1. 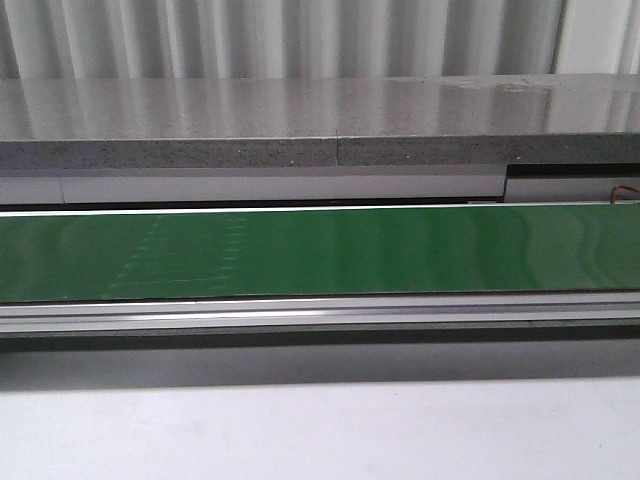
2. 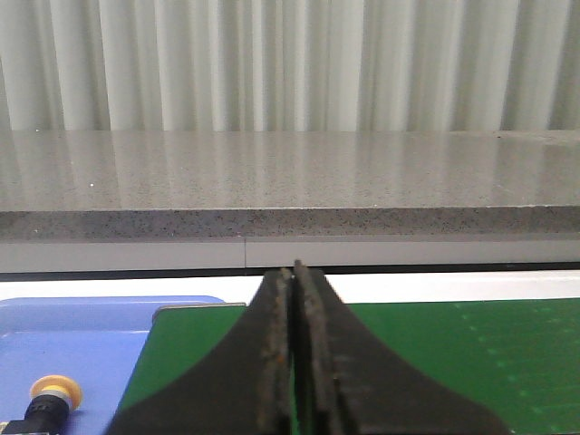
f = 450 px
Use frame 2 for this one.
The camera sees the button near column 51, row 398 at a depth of 33 centimetres.
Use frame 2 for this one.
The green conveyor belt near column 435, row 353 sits 32 centimetres from the camera.
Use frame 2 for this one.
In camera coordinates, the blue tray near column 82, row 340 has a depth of 44 centimetres.
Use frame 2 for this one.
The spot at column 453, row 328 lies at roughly 35 centimetres from the camera.
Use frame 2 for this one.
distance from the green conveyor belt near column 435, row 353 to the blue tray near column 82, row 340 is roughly 33 centimetres
